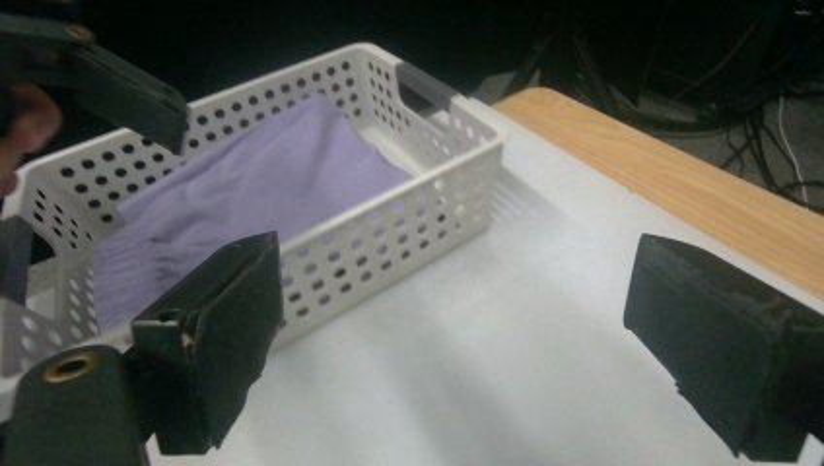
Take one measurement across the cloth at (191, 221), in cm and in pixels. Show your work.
Actual size ≈ 22.7 cm
Endpoints: (95, 270), (359, 138)
Size in the image = sqrt((359 - 95)^2 + (270 - 138)^2) = 295 px
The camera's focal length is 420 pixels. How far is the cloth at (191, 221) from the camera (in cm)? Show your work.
Distance = focal length * actual size / size in the image = 420 * 22.7 / 295 = 32.3 cm
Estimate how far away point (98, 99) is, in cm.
15.9
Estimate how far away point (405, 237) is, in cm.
26.8
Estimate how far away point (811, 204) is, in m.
1.081
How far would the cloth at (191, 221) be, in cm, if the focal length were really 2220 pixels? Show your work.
Distance = focal length * actual size / size in the image = 2220 * 22.7 / 295 = 170.8 cm
